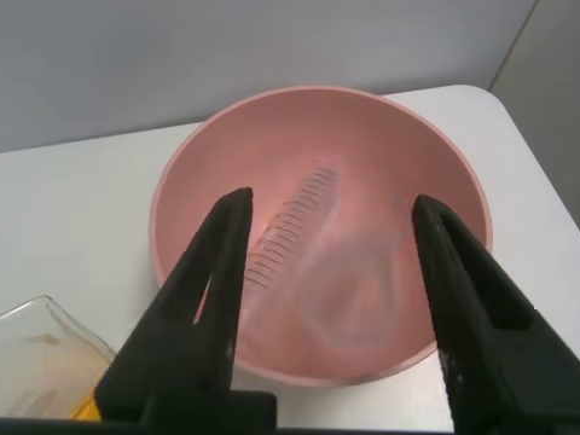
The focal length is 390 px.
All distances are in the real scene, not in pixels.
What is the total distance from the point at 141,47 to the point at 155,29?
0.051 ft

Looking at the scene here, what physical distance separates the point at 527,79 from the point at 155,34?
305mm

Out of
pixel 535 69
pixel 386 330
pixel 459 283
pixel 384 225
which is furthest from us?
pixel 535 69

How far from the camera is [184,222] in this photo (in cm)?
18.6

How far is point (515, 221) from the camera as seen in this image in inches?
9.65

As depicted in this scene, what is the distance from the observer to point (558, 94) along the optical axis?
1.191 ft

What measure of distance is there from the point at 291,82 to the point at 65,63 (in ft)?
0.476

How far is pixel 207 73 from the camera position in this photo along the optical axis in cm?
26.6

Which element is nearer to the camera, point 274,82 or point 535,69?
point 274,82

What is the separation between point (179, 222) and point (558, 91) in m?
0.369

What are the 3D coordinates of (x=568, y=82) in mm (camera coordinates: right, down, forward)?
(255, -123, 350)

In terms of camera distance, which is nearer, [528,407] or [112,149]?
[528,407]

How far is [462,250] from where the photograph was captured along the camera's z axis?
103mm

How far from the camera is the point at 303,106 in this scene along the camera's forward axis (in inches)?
8.12

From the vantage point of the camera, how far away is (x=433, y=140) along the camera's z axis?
186mm

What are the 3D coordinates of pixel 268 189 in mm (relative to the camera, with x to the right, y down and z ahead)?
(-12, -16, 224)

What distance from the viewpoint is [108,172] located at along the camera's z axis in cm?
26.9

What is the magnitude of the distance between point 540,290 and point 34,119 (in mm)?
339

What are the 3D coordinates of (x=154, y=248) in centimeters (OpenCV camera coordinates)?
(-5.4, 1.2, 15.9)

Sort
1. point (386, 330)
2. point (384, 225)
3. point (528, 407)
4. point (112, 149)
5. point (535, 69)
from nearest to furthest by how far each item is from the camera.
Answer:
point (528, 407)
point (386, 330)
point (384, 225)
point (112, 149)
point (535, 69)

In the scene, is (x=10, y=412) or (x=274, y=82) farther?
(x=274, y=82)

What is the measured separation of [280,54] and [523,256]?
202 millimetres

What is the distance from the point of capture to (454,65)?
30.5cm
